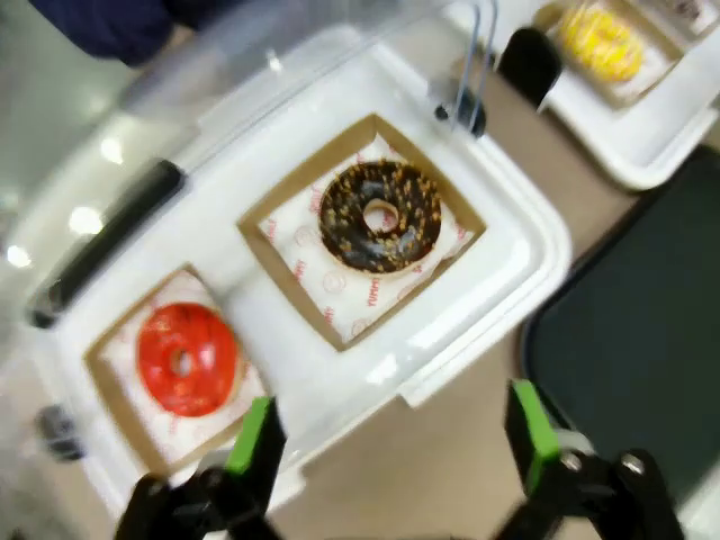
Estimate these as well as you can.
Teleop here, how wide is the chocolate donut at x=390, y=185 so I can set the jaws? Measure in mm.
Answer: 89 mm
What's the range from the camera to the black tray at x=621, y=349? Measure in mm.
Answer: 297 mm
